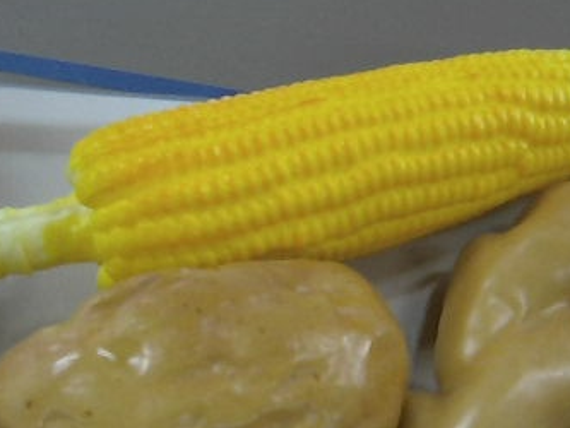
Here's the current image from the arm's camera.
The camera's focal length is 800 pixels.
Query: what is distance between point (370, 184) and point (57, 368)
(A) 0.084 m (B) 0.137 m (C) 0.223 m
Result: A
Query: Please report the distance between the lens and point (197, 271).
(A) 0.361 m (B) 0.081 m (C) 0.038 m (D) 0.170 m
Result: D
Query: Quick one: depth of point (262, 334)?
(A) 0.035 m (B) 0.017 m (C) 0.074 m (D) 0.157 m
Result: D
Query: Any idea how far point (57, 377) is from point (262, 334)?
(A) 0.027 m (B) 0.040 m
Result: B
Query: Of point (57, 368) and point (370, 184), which is a longer way from the camera?
(A) point (57, 368) (B) point (370, 184)
Result: B
Query: Would you say point (237, 375) sits under 0.3 m away from the camera?
(A) Yes (B) No
Result: A
Query: What depth does the camera see point (57, 377) at?
(A) 0.094 m (B) 0.238 m (C) 0.150 m (D) 0.059 m
Result: C
